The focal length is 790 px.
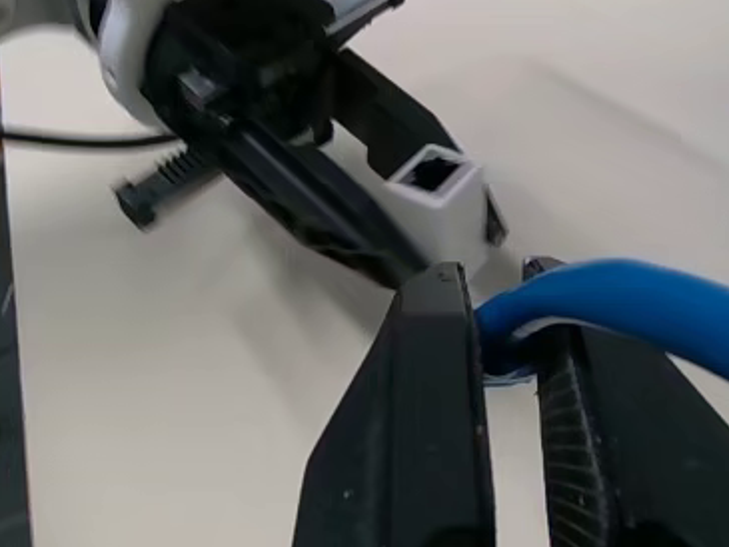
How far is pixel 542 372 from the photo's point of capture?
0.272ft

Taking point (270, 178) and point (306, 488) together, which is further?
point (270, 178)

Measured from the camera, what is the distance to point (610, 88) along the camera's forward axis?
0.302 m

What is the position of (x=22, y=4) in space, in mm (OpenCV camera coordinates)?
(-108, -85, 248)

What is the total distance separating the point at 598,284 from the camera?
0.066 m

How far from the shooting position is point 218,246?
0.966 ft

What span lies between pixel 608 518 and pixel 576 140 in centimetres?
24.2

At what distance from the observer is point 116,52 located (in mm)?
228

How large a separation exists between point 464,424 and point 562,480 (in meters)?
0.013

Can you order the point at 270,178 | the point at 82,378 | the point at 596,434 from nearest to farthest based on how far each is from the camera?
the point at 596,434
the point at 270,178
the point at 82,378

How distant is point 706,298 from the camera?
0.057 meters

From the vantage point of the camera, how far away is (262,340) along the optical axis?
0.255 meters

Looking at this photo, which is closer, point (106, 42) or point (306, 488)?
point (306, 488)

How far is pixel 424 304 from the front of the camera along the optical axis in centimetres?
8.3

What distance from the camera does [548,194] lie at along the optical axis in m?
0.269

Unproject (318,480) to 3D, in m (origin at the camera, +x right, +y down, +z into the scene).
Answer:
(-0.004, 0.018, 0.068)

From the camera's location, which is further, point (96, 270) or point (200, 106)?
point (96, 270)

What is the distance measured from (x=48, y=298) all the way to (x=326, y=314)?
0.117 meters

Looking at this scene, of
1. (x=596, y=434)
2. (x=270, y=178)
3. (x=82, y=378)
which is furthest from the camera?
(x=82, y=378)

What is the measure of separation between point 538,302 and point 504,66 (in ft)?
0.905

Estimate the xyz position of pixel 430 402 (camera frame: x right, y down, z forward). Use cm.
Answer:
(0.6, 1.1, 6.9)

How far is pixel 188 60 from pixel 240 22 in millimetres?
18
